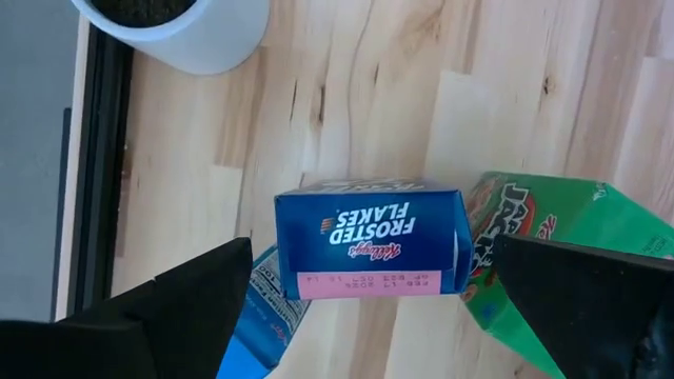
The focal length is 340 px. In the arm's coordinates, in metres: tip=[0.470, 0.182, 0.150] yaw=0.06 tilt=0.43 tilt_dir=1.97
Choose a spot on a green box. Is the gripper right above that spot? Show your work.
Green box: at (577, 219)
Spot straight below the gripper: (374, 246)
Gap right in the image ≈ 0.076 m
Gap up in the image ≈ 0.009 m
Image right, in the arm's axes = (cos(yaw), sin(yaw)) = (cos(0.06), sin(0.06)) = (0.998, 0.060)
Image up, in the arm's axes = (-sin(yaw), cos(yaw)) = (-0.060, 0.998)
Move = gap right × image right + gap up × image up = 0.076 × (0.998, 0.060) + 0.009 × (-0.060, 0.998) = (0.075, 0.014) m
New position = tip + move = (0.470, 0.182) + (0.075, 0.014) = (0.545, 0.196) m
Length of the move = √(0.075² + 0.014²) = 0.076 m
Lined up (within 0.02 m)? 0.076 ≥ 0.02, so no
